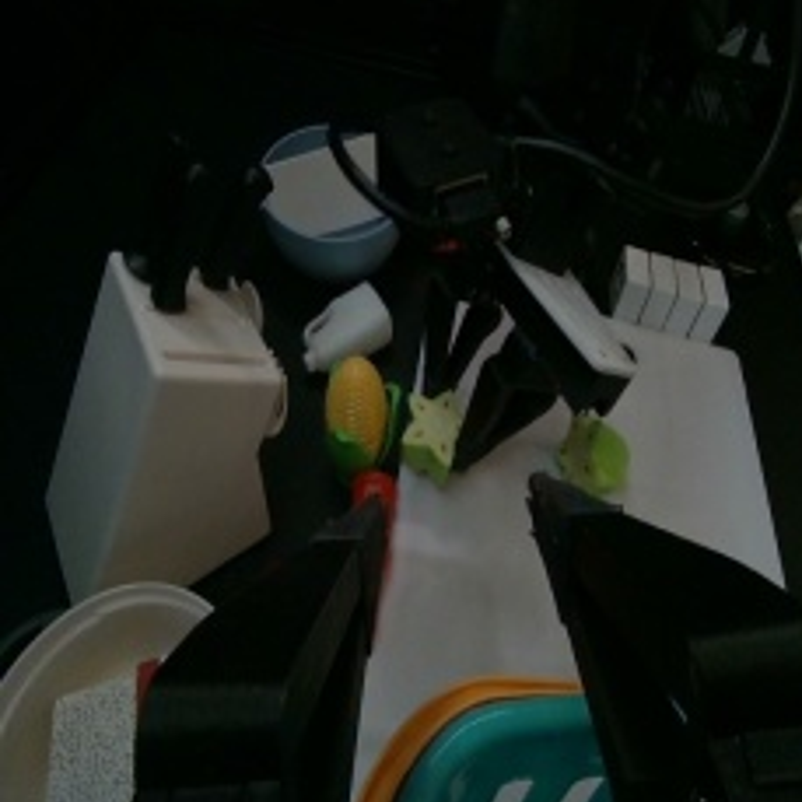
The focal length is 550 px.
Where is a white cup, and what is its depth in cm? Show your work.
Location: (355, 320)
Edge pixels: (308, 347), (384, 309)
Size in pixels = √((384 - 308)² + (347 - 309)²) = 85 px
True size ≈ 6.1 cm
Depth = focal length · true size / size in pixels = 550 · 6.1 / 85 = 39.5 cm
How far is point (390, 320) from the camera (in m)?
0.430
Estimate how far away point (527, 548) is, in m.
0.382
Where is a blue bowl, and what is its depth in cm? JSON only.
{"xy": [348, 253], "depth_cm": 42.8}
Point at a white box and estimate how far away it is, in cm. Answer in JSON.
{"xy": [688, 299], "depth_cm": 48.1}
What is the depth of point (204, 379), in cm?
24.8
